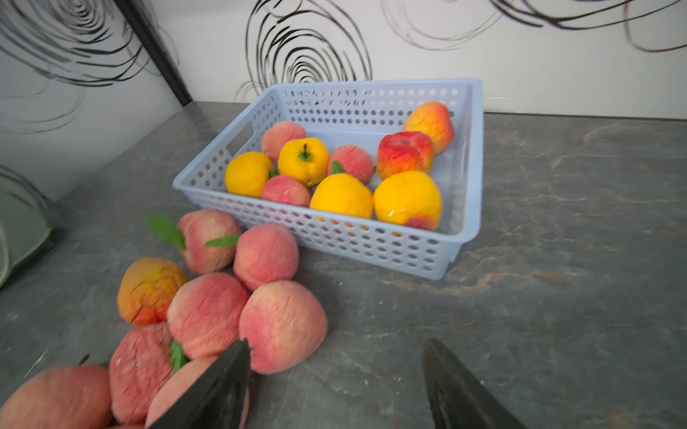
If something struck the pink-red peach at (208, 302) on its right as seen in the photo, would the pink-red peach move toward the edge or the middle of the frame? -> the edge
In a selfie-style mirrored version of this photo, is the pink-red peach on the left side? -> no
